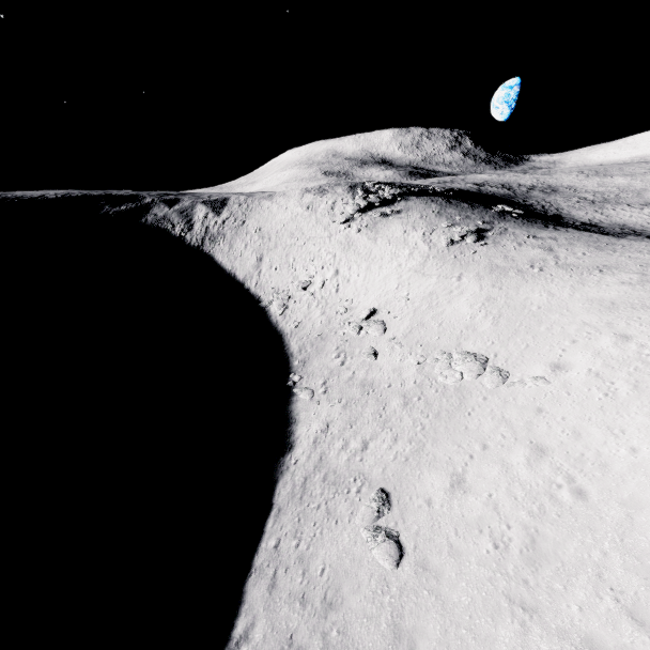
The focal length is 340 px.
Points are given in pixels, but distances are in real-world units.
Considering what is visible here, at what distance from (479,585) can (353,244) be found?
106 ft

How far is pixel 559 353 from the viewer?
58.0 ft

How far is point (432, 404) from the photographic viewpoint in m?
18.2

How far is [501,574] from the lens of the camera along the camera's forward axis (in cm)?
963

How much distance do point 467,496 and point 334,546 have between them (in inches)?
204

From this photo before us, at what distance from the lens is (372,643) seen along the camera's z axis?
905 cm

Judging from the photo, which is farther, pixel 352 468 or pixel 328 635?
pixel 352 468

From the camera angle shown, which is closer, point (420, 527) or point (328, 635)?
point (328, 635)

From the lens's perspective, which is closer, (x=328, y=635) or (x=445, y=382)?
(x=328, y=635)

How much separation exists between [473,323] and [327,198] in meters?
28.2

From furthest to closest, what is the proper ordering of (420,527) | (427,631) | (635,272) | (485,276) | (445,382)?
1. (485,276)
2. (635,272)
3. (445,382)
4. (420,527)
5. (427,631)

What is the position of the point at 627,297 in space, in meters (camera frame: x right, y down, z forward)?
(17.01, -1.55, 19.35)

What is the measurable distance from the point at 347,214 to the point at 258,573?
1429 inches

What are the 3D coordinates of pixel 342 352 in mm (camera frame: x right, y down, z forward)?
(1385, 2097, 26534)

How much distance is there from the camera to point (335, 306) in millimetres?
32135

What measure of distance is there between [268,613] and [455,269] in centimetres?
2723

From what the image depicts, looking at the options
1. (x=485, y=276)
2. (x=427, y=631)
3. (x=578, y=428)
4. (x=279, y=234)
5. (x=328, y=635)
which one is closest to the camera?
(x=427, y=631)

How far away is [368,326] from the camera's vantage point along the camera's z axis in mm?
27879

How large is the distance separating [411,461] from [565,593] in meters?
6.93

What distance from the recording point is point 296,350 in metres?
28.7

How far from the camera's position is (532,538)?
10269mm

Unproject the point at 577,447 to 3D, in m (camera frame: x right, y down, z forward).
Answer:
(9.21, 4.45, 12.49)

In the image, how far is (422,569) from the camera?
34.6ft
